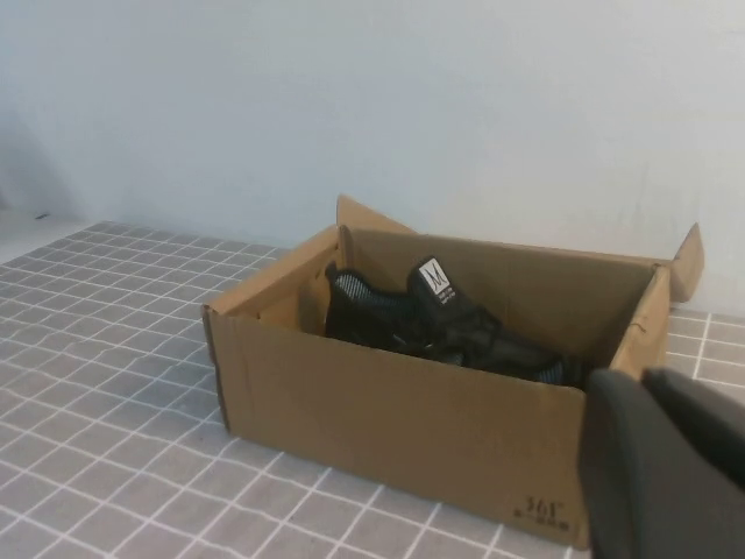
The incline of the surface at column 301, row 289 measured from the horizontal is 89 deg.
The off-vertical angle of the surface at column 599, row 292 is 1 deg.
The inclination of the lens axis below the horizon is 24 deg.
